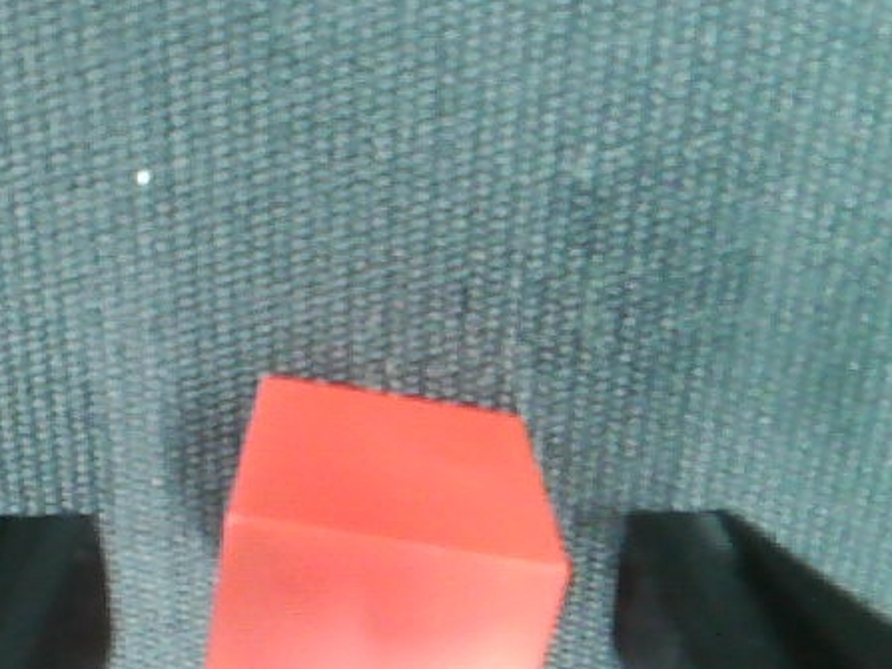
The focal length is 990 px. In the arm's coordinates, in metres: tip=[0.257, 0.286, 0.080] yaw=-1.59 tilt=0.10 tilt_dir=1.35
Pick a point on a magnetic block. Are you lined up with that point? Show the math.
Magnetic block: pixel (380, 616)
Spot straight below the gripper: (348, 559)
Error right in the picture ≈ 0.005 m
Error up in the picture ≈ 0.007 m, ignoring height (the point only appears below the landing spot because of the viewpoint)
Picture right, in the arm's axes = (cos(yaw), sin(yaw)) = (cos(-1.59), sin(-1.59)) = (-0.019, -1.000)
Picture up, in the arm's axes = (-sin(yaw), cos(yaw)) = (1.000, -0.019)
Move = error right × picture right + error up × picture up = 0.005 × (-0.019, -1.000) + 0.007 × (1.000, -0.019) = (0.007, -0.005) m
New position = tip + move = (0.257, 0.286) + (0.007, -0.005) = (0.264, 0.281) m
Length of the move = √(0.007² + (-0.005)²) = 0.009 m
Lined up (within 0.02 m)? 0.009 < 0.02, so yes
